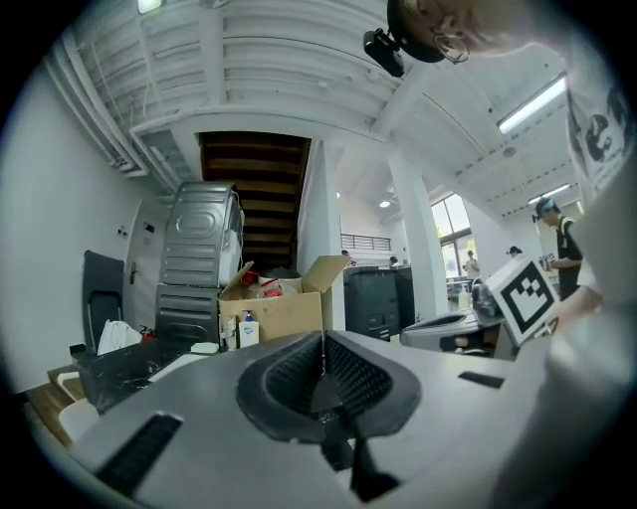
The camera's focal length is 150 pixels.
1. farther from camera: the spot at pixel (246, 181) or the spot at pixel (211, 187)?
spot at pixel (246, 181)
2. What's the depth of the spot at pixel (409, 290) in this frame (meters)? Digits only.
1.40
3. What's the range from the camera to the spot at pixel (339, 318) (meters)? Digits only.
1.01
4. Depth-wise, which is further back, the spot at pixel (263, 118) or the spot at pixel (379, 140)?
spot at pixel (379, 140)
5. From where this photo was taken, how far away is the spot at pixel (399, 228) (meters)? Digits only.
4.88
